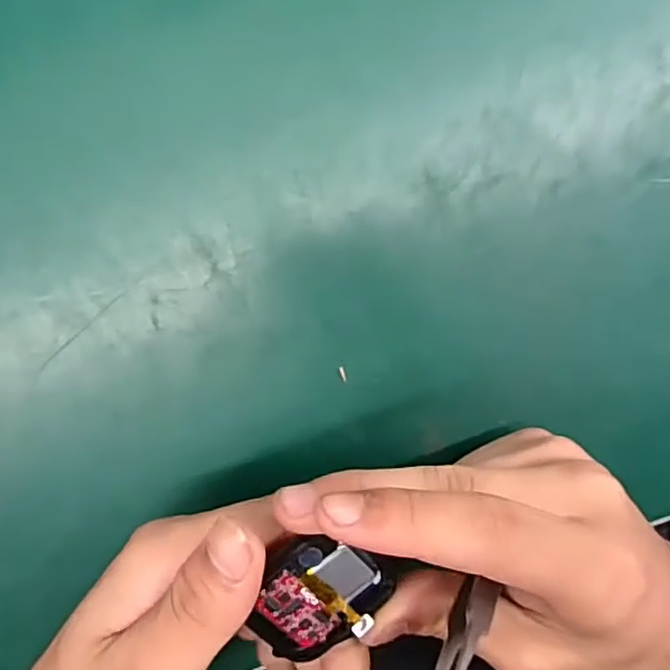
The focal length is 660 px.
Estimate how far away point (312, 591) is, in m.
0.20
